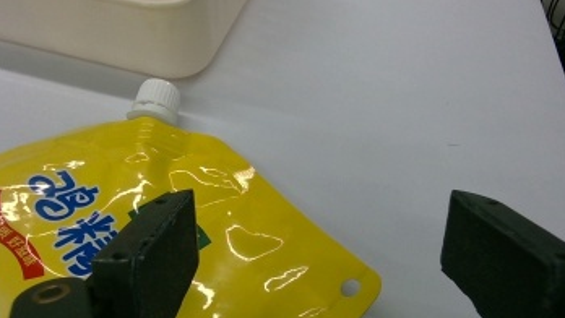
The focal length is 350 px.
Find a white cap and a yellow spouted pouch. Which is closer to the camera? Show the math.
White cap: at (158, 99), depth ≈ 16.0 cm
Yellow spouted pouch: at (43, 201), depth ≈ 13.4 cm
Depths: 13.4 < 16.0
Answer: yellow spouted pouch
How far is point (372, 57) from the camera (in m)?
0.225
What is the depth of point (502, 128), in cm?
20.0
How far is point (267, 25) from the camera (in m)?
0.233
